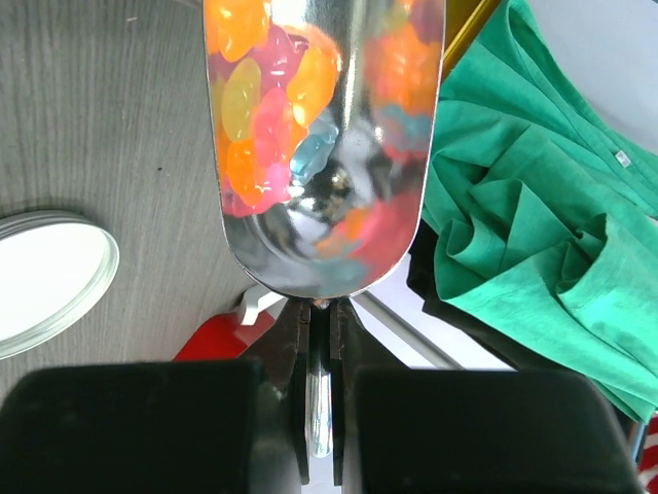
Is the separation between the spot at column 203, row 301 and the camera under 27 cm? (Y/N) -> N
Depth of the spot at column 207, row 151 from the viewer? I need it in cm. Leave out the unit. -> 23.7
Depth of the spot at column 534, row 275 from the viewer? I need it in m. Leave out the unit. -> 0.304
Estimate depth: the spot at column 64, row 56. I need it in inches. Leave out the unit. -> 5.5
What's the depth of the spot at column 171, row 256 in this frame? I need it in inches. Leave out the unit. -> 11.1
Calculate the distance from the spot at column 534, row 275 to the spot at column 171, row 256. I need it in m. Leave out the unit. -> 0.268
